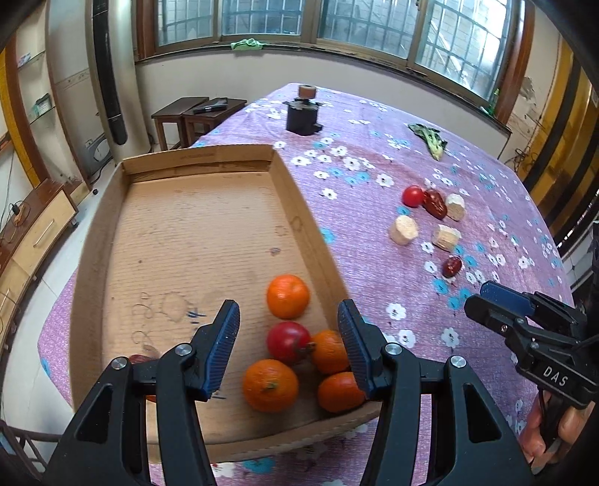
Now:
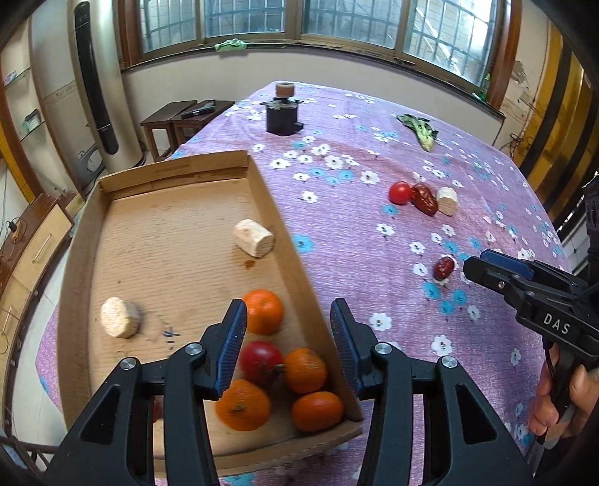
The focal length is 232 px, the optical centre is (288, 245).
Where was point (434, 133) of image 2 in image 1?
[444, 143]
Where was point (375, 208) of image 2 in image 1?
[390, 208]
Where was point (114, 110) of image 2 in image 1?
[126, 101]
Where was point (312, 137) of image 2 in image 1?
[330, 139]
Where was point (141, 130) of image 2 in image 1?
[151, 123]
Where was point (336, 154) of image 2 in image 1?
[353, 156]
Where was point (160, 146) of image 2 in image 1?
[169, 140]
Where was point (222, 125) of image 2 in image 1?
[242, 121]
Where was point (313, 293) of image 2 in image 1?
[339, 280]
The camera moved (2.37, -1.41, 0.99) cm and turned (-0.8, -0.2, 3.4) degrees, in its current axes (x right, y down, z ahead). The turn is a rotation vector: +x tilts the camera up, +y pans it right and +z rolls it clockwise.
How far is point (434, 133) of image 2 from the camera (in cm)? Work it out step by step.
In image 1: (444, 143)
Lens distortion: too large to triangulate
Depth ≈ 43.0 cm
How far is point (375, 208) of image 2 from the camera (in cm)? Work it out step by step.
In image 1: (390, 208)
Lens distortion: too large to triangulate
Depth ≈ 27.4 cm
